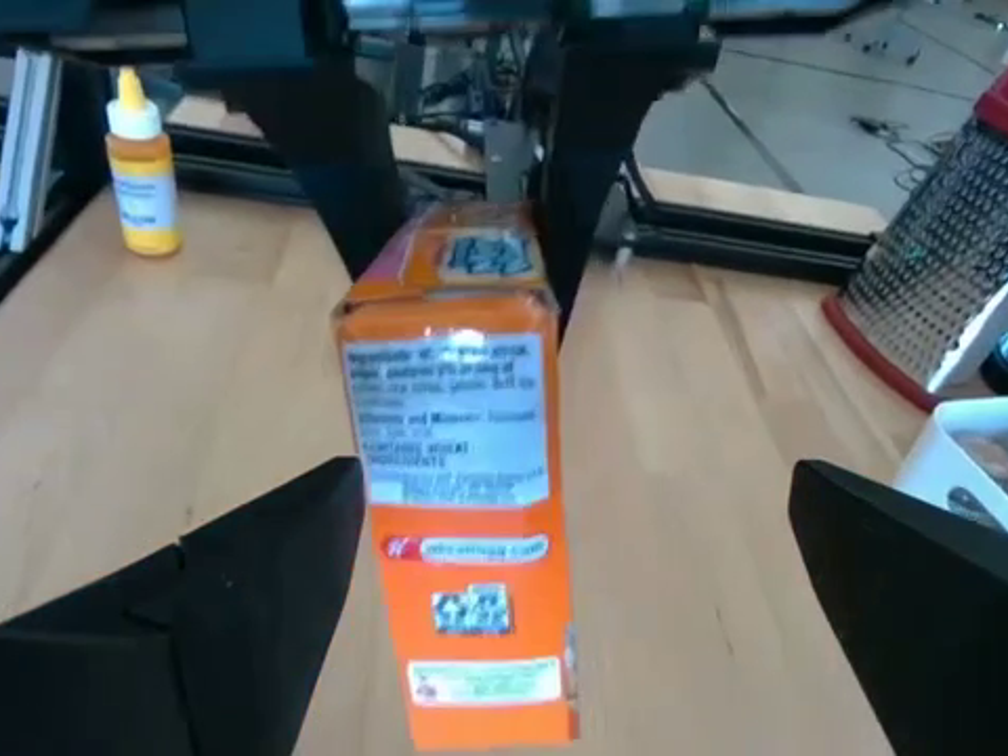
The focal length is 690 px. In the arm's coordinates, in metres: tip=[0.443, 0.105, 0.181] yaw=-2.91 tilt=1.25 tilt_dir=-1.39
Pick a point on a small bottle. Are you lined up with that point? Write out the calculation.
Small bottle: pixel (137, 139)
Where the gripper would land, going straight down: (520, 677)
Error right in the image ≈ -0.226 m
Error up in the image ≈ 0.328 m
Image right, in the arm's axes = (cos(yaw), sin(yaw)) = (cos(-2.91), sin(-2.91)) = (-0.973, -0.230)
Image up, in the arm's axes = (-sin(yaw), cos(yaw)) = (0.230, -0.973)
Move = error right * image right + error up * image up = -0.226 * (-0.973, -0.230) + 0.328 * (0.230, -0.973) = (0.295, -0.267) m
New position = tip + move = (0.443, 0.105) + (0.295, -0.267) = (0.738, -0.162) m
Distance to move = sqrt(0.295^2 + (-0.267)^2) = 0.398 m
Lined up (within 0.02 m)? 0.398 >= 0.02, so no
